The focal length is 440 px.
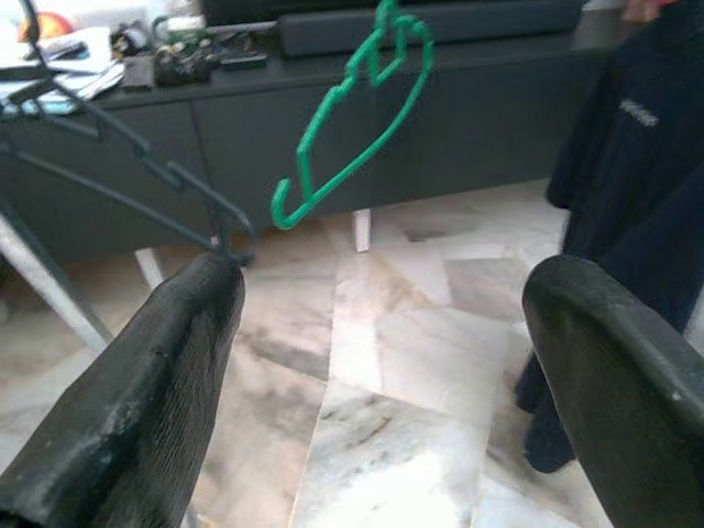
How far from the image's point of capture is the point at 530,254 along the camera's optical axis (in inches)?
50.08

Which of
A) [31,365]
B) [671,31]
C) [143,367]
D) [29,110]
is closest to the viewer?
[143,367]

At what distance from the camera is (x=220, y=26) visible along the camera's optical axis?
0.978 m

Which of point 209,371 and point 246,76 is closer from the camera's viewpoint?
point 209,371

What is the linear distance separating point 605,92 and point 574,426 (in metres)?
0.549

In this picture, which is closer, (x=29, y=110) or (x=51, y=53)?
(x=29, y=110)

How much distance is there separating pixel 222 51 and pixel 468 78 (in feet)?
1.758

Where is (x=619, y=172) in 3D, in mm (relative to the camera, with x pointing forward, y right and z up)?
(508, 303, 109)

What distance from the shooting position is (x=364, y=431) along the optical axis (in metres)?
0.874

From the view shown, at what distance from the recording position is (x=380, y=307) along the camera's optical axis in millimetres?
1130

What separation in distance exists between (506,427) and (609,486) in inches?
34.76

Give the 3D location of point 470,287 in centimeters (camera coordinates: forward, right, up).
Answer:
(117.3, 30.0, -5.5)

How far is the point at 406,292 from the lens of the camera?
117.0 cm

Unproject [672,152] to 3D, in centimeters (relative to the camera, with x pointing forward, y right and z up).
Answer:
(46.2, 33.1, 12.0)

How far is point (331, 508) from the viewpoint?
767mm

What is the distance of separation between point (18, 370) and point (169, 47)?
80.4cm

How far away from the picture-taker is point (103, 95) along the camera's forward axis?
31.70 inches

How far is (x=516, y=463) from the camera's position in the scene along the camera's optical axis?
0.815m

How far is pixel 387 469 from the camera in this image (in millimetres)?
816

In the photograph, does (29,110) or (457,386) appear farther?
(457,386)

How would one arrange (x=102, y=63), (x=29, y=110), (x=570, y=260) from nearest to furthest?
(x=570, y=260) → (x=29, y=110) → (x=102, y=63)

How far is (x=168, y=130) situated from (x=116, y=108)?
3.71 inches

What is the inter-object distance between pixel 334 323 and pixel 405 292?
211mm
